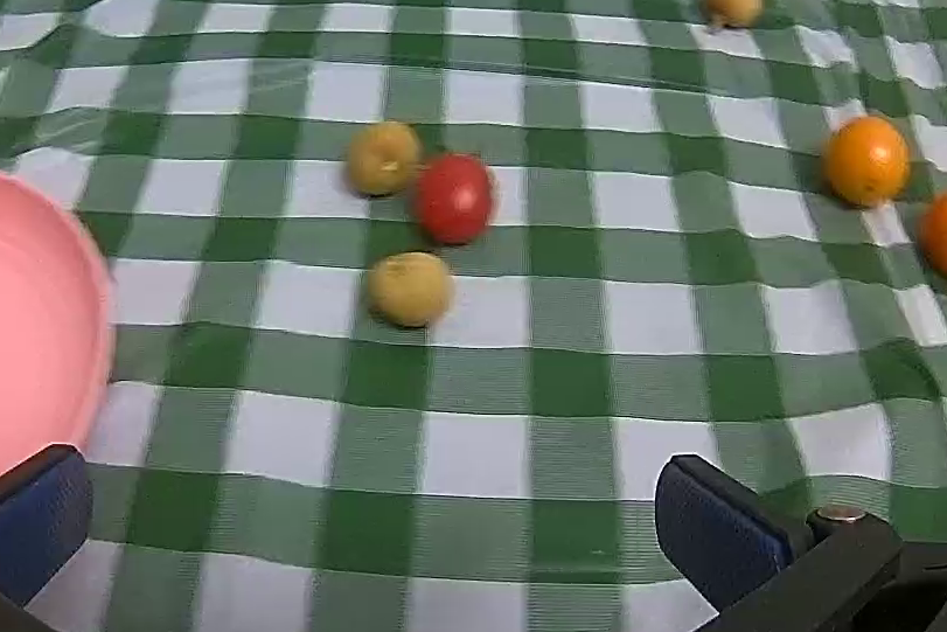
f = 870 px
<question>If we want the small yellow fruit located at (406, 289) and the orange fruit located at (867, 158) less likely to touch, which way should the small yellow fruit located at (406, 289) be nudged sideways in the picture, left or right?</question>
<answer>left</answer>
<question>Which direction of camera yaw, right or left, would bring the orange fruit located at (867, 158) closer to the middle of the image?</question>
<answer>right</answer>
<question>Calling sorted(objects, key=lambda o: o.y) on pixel coordinates with y pointing down, which is first, the orange fruit located at (867, 158) or the small yellow fruit located at (406, 289)?</question>
<answer>the orange fruit</answer>
<question>With pixel rows counted downward from the top edge, which has the smaller row number, the orange fruit located at (867, 158) or the small yellow fruit located at (406, 289)?</question>
<answer>the orange fruit</answer>
